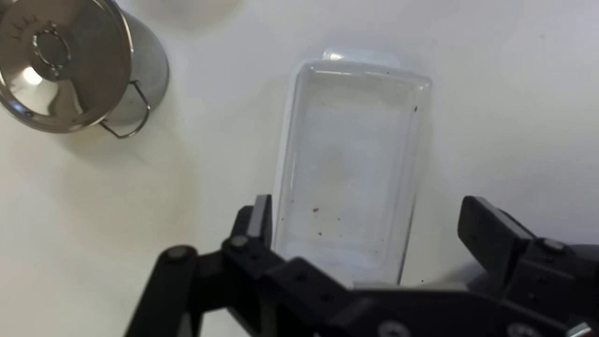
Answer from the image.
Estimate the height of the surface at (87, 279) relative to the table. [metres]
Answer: 0.000
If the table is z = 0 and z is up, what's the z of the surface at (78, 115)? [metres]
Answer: 0.066
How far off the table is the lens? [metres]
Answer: 0.273
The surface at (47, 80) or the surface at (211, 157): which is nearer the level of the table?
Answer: surface at (211, 157)
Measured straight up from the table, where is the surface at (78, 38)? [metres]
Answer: 0.065
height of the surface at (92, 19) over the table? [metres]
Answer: 0.065
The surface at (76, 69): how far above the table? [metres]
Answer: 0.065
